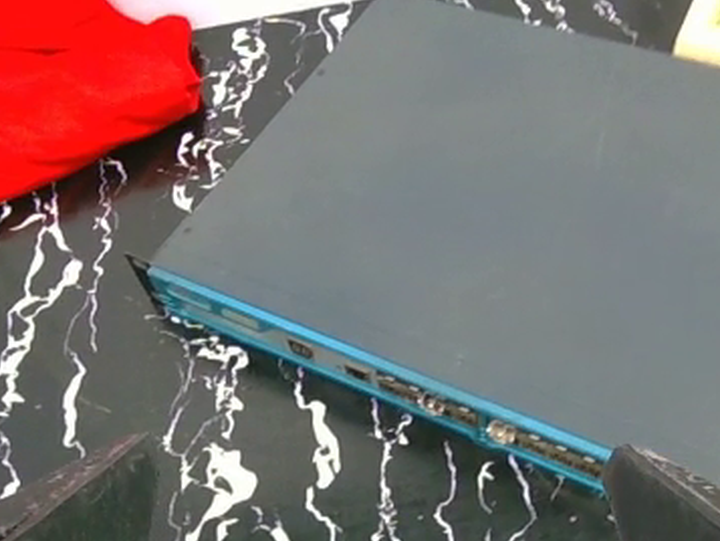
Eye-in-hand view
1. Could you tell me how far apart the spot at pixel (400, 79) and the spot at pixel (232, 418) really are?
Around 24.9 centimetres.
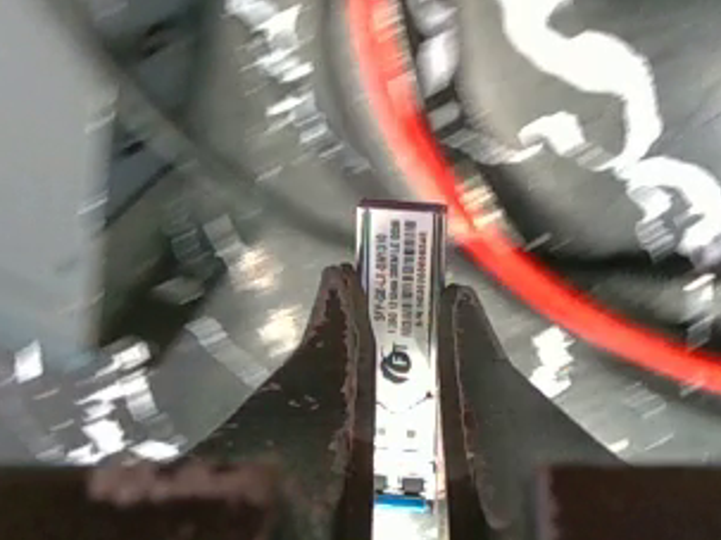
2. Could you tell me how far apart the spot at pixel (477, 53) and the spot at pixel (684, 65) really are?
Around 5.1 centimetres.
